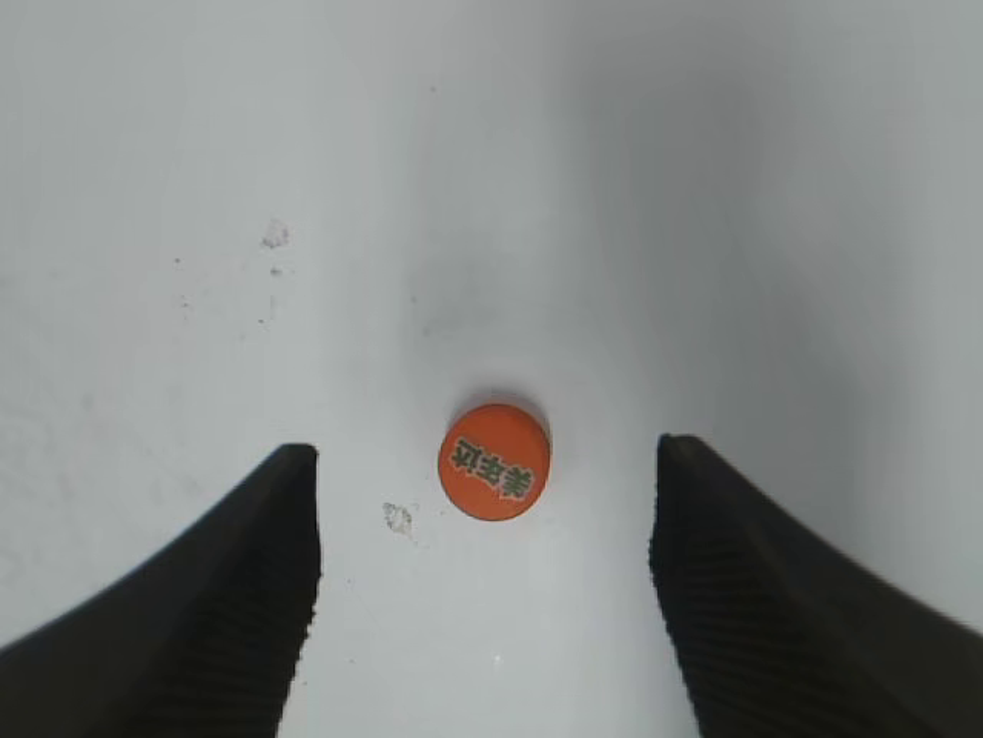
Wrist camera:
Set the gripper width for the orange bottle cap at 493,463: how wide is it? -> Somewhere near 2.8 centimetres.
